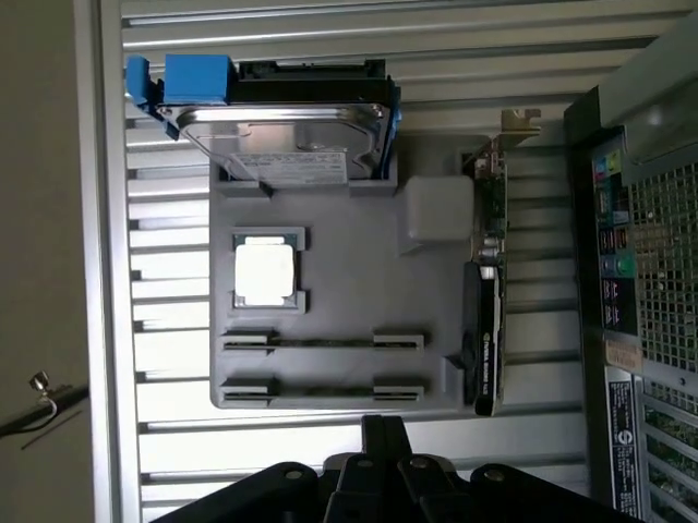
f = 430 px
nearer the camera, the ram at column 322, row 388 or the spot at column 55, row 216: The ram at column 322, row 388
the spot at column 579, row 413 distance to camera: 32.9 centimetres
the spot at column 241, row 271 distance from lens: 31.2 centimetres
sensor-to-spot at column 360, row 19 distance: 33.9 centimetres
